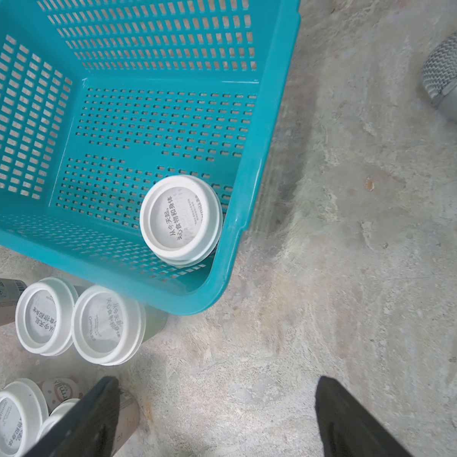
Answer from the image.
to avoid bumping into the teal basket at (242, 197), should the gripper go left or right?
left
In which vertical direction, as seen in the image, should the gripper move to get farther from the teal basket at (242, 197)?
down
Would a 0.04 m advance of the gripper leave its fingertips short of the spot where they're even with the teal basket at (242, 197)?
Yes
